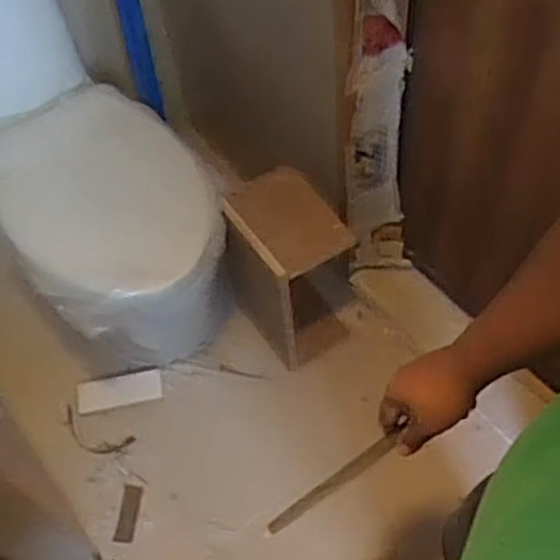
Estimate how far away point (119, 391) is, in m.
1.530
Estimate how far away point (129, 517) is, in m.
1.409
